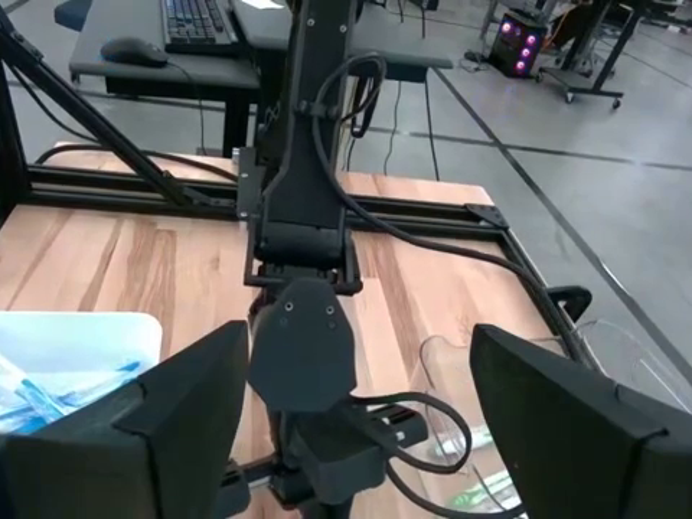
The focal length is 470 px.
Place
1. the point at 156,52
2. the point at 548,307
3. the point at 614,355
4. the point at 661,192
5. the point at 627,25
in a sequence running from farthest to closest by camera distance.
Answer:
the point at 627,25, the point at 661,192, the point at 156,52, the point at 548,307, the point at 614,355

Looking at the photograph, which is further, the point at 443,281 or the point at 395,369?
the point at 443,281

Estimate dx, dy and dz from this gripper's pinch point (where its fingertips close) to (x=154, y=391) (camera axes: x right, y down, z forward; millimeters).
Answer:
(-33, 1, -42)

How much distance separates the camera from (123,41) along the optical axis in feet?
2.905

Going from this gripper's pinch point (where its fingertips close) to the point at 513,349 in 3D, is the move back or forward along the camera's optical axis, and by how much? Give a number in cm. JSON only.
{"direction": "back", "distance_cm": 1.9}

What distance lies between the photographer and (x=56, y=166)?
0.664 metres

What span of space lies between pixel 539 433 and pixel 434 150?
3272 millimetres

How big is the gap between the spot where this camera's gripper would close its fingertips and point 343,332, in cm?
15.5

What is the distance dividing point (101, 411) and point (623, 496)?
70 mm

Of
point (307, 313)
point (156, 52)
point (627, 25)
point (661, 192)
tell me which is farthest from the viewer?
point (627, 25)

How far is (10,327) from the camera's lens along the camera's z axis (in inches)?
15.44

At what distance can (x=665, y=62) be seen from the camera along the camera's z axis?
19.834 ft

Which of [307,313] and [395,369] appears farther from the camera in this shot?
[395,369]

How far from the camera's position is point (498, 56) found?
5.165m

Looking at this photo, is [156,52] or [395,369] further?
[156,52]

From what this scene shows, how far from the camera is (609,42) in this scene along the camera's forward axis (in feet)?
17.663

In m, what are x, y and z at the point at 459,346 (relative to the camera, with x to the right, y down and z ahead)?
(0.140, 0.109, 0.591)

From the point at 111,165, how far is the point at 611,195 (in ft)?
10.956

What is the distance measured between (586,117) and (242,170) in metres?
4.531

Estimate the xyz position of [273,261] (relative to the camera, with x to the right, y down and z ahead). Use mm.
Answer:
(-52, 2, 327)

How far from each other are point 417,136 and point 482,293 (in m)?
2.849

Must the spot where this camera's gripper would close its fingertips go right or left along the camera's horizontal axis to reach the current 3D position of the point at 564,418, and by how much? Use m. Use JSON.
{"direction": "right", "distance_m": 0.030}

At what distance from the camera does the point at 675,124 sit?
479.4 centimetres

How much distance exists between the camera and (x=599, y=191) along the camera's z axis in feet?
10.649

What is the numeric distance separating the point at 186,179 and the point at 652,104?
19.333 ft

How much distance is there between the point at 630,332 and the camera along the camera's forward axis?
2.160 meters

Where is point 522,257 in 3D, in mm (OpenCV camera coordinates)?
(277, -3, 750)
